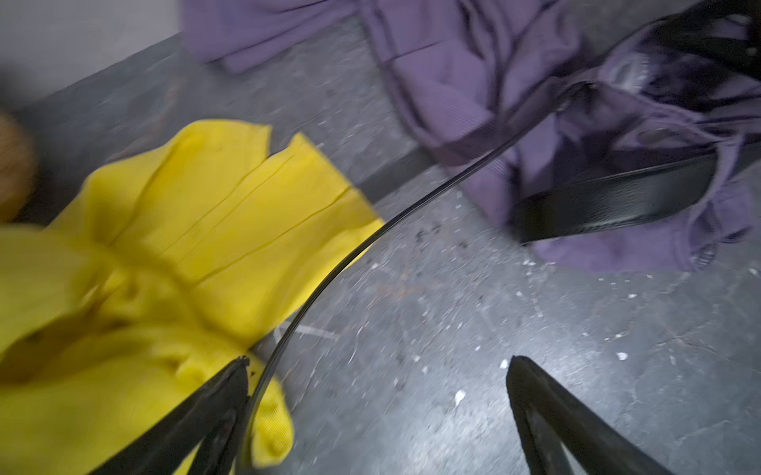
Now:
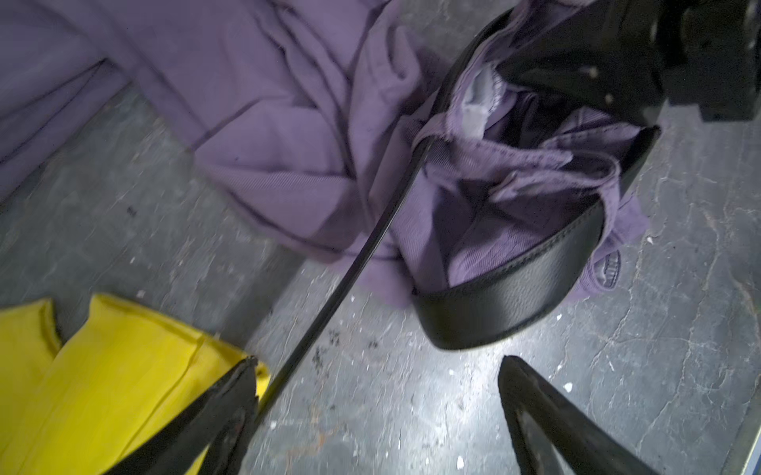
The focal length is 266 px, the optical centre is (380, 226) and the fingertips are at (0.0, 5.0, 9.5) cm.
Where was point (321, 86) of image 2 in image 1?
[490, 45]
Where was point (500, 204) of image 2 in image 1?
[618, 155]
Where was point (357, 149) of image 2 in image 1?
[506, 92]
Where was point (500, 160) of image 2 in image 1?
[635, 107]
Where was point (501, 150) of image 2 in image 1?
[639, 99]
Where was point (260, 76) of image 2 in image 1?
[447, 28]
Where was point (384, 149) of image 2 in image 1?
[527, 97]
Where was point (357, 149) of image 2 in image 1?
[507, 92]
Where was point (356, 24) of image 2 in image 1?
[530, 9]
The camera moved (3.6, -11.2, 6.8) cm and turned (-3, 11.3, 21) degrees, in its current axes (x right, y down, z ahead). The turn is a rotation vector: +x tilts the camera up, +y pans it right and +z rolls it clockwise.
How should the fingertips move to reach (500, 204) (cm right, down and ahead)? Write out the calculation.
Match in image 1: (618, 155)
Lens distortion: small
Corrected for the turn = (618, 155) rotated by (3, -11.3, -21) degrees = (504, 86)
Disparity in y = 86 - 204 = -118 px
Pixels from centre = 86 - 226 = -140 px
Depth = (focal length · move down - pixels from centre · move ahead) / disparity = (266 · (-11.2) - (-140) · 6.8) / (-118) = (-2979.2 - (-952)) / (-118) = -2027.2 / (-118) = 17.2 cm
Right of the camera = (x - centre x) · depth / focal length = (500 - 380) · 17.2 / 266 = 7.8 cm
Down from the camera = (y - centre y) · depth / focal length = (204 - 226) · 17.2 / 266 = -1.4 cm
From the fingertips = (right, down, depth) - fingertips = (7.8, -1.4, 17.2) - (0.0, 5.0, 9.5) = (7.8, -6.4, 7.7) cm
Between the fingers? no
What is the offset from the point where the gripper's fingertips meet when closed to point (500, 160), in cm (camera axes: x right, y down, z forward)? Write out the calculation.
Match in image 1: (635, 107)
Lens distortion: small
Corrected for the turn = (635, 107) rotated by (3, -11.3, -21) degrees = (504, 40)
Disparity in y = 40 - 160 = -120 px
Pixels from centre = 40 - 226 = -186 px
Depth = (focal length · move down - pixels from centre · move ahead) / disparity = (266 · (-11.2) - (-186) · 6.8) / (-120) = (-2979.2 - (-1264.8)) / (-120) = -1714.4 / (-120) = 14.3 cm
Right of the camera ≈ 6.4 cm
Down from the camera ≈ -3.4 cm
From the fingertips = (right, down, depth) - fingertips = (6.4, -3.4, 14.3) - (0.0, 5.0, 9.5) = (6.4, -8.4, 4.8) cm
Between the fingers? no
